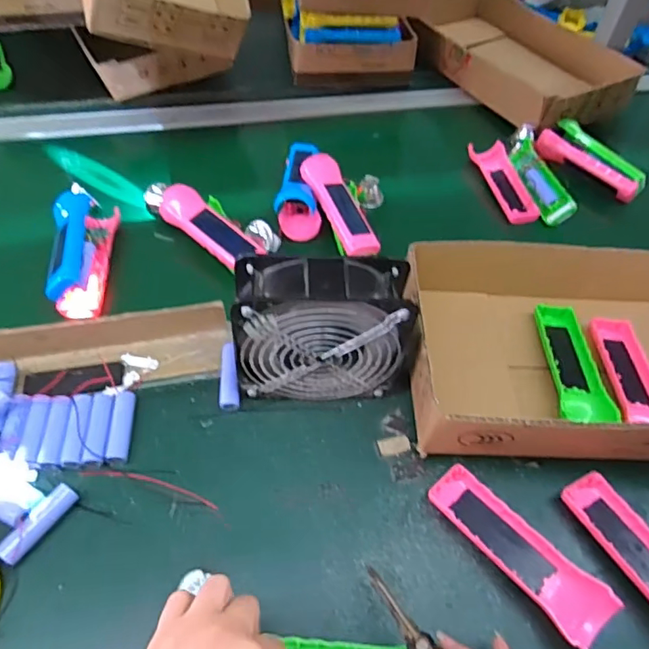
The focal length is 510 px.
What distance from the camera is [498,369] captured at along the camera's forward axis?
1.779 ft

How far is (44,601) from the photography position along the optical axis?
1.284 feet

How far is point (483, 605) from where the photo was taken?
0.409 m

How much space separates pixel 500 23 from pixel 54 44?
0.855 metres

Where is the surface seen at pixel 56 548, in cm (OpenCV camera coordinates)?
(-21.5, 18.0, 41.3)

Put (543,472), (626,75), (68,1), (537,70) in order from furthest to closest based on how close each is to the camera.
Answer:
(537,70) > (626,75) > (68,1) > (543,472)

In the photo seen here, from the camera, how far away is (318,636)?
0.389 m

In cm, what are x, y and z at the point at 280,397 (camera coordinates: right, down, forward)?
(-4.3, 7.1, 50.6)

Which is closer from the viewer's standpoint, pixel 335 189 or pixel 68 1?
pixel 335 189

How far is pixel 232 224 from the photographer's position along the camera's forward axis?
2.053 feet

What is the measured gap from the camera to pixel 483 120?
0.926 m

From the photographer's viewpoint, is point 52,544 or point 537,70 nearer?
point 52,544

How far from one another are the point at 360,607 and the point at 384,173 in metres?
0.831

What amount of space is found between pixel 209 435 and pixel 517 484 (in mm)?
288

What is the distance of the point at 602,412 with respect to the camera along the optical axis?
1.579 feet

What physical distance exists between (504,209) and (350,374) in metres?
0.382

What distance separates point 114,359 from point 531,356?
432 mm

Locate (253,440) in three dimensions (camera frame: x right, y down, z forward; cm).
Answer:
(-6.6, 10.9, 48.3)

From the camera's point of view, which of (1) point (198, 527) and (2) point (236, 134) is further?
(2) point (236, 134)

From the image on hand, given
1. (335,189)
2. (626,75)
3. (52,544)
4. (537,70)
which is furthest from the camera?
(537,70)

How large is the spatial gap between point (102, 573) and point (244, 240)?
372mm

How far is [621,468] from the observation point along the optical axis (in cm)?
47.3

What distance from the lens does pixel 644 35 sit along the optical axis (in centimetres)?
100.1
